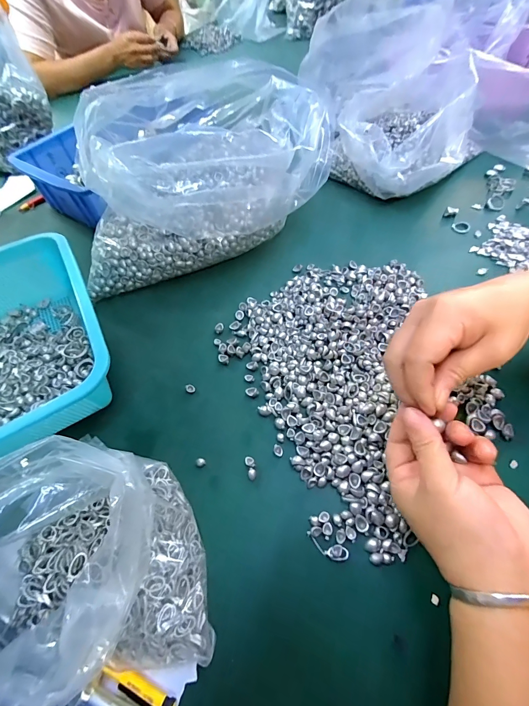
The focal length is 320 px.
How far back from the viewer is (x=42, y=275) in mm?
422

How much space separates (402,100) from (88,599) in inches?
28.63

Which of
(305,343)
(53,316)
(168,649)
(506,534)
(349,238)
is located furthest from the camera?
(349,238)

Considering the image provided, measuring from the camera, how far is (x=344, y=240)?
45.0 centimetres

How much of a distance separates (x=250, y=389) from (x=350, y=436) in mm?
109

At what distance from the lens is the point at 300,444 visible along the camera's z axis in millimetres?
297

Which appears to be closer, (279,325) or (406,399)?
(406,399)

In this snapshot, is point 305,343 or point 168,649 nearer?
point 168,649

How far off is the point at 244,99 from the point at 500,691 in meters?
0.580

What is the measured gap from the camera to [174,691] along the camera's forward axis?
216 mm

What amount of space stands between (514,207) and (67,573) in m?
0.645

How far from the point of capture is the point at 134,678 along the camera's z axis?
0.217 metres

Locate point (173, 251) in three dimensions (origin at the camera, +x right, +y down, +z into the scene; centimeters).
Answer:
(-11.4, -12.8, 39.9)

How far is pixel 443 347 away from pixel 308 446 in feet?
0.476

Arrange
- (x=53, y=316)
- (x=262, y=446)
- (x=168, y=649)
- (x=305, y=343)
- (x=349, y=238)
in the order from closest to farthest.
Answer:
(x=168, y=649)
(x=262, y=446)
(x=305, y=343)
(x=53, y=316)
(x=349, y=238)

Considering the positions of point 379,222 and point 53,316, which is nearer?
point 53,316

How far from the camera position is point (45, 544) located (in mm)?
241

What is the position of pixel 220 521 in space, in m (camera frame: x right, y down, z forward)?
(-0.038, 0.144, 0.273)

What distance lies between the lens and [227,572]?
0.831 ft

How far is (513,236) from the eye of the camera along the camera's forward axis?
412 mm

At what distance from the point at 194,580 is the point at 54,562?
10.0cm

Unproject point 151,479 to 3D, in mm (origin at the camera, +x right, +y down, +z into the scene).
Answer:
(-98, 109, 275)

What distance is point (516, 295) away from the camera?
0.214 metres
